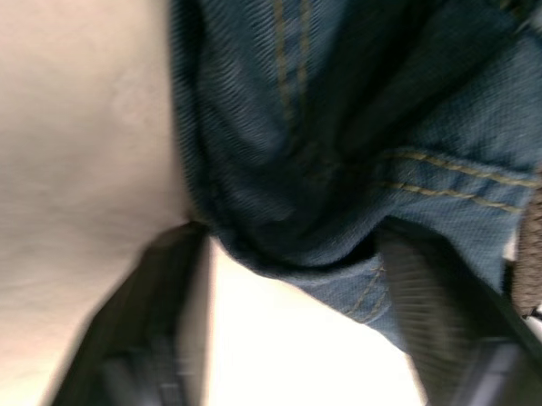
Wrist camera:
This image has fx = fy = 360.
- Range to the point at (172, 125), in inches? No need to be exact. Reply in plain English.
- The point at (172, 125) appears at a camera distance of 3 inches.
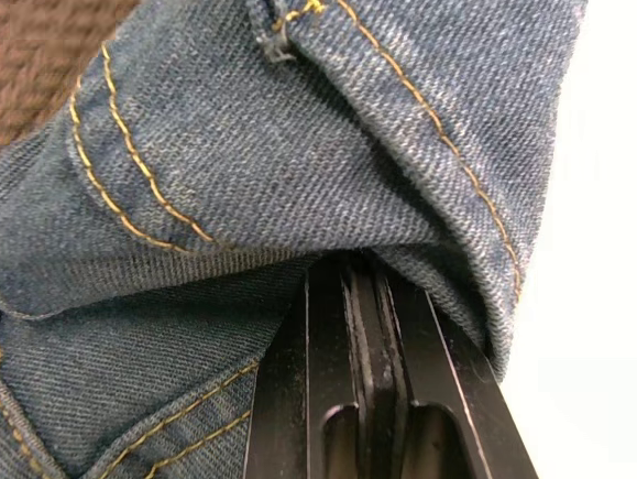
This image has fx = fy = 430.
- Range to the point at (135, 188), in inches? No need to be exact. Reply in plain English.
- The point at (135, 188) appears at a camera distance of 3 inches.
